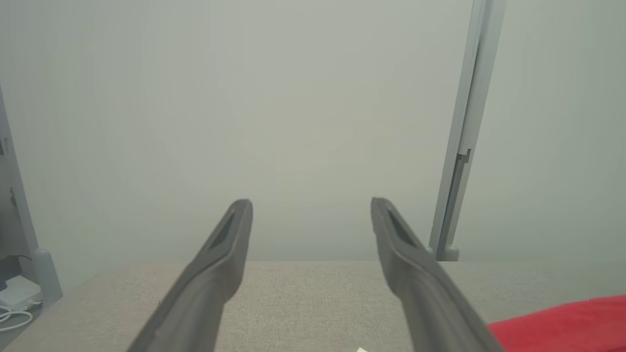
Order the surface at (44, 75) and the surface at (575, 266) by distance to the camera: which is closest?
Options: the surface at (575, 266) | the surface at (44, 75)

the surface at (575, 266)

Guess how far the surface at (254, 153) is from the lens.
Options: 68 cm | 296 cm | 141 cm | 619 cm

68 cm

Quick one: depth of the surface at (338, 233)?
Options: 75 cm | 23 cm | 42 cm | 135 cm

75 cm

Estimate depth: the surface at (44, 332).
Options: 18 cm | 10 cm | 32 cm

32 cm

